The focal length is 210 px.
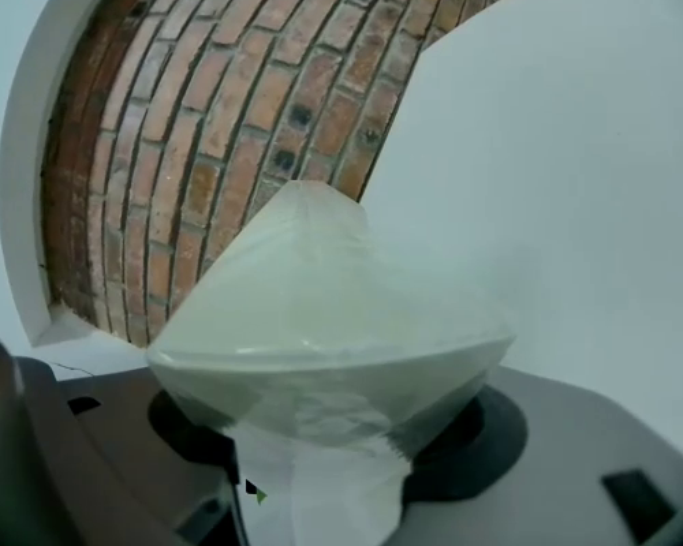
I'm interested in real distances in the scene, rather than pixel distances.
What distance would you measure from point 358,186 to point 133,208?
1.447 ft

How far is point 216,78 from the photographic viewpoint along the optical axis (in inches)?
8.67

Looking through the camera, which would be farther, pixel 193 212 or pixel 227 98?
pixel 193 212

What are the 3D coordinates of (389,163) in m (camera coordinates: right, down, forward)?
(0.083, -0.179, 0.308)

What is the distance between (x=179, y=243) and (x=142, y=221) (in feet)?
0.298

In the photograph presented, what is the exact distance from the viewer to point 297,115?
281mm

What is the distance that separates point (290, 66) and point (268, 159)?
0.564 ft

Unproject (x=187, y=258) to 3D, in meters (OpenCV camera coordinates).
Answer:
(-0.297, -0.022, 0.339)

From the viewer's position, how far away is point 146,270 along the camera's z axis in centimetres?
32.6

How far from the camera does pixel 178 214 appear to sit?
11.88 inches

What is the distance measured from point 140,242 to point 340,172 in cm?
42.1

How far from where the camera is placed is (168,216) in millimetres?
298

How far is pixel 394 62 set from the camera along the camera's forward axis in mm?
268

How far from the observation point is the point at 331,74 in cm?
26.1

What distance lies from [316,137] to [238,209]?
0.614ft

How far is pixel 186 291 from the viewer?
0.364 meters

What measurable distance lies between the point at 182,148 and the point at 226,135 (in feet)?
0.276

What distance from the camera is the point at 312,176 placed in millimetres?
331

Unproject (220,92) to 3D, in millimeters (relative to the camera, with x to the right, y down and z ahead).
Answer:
(-200, -300, 233)
